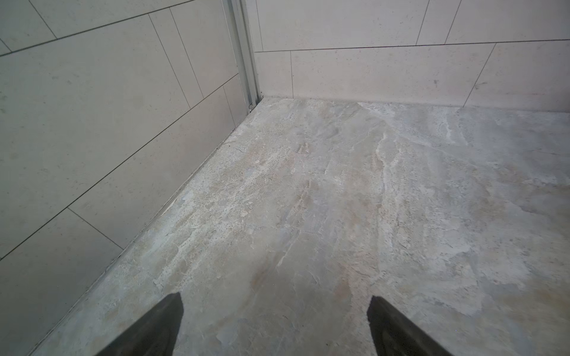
Along the camera's viewing axis, pixel (409, 217) is 0.197 m out.
The distance from pixel (512, 218) to pixel (409, 217) is 0.087 m.
In this photo, of pixel (512, 218) and pixel (508, 339), the one closer to the camera is pixel (508, 339).
Pixel (170, 180) has a depth from the camera of 0.308 m.
